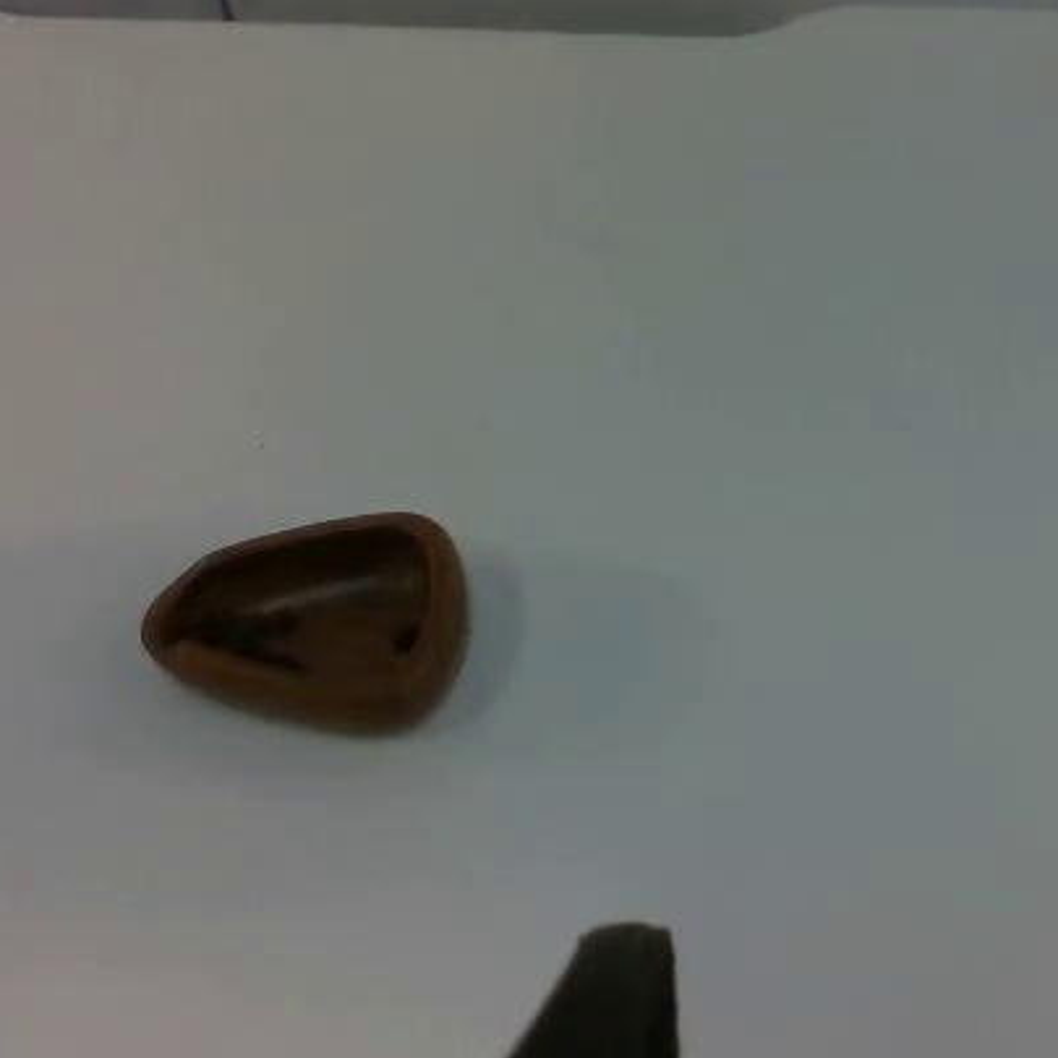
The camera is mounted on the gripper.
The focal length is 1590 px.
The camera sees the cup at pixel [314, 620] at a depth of 491 millimetres.
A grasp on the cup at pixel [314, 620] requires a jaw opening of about 90 millimetres.
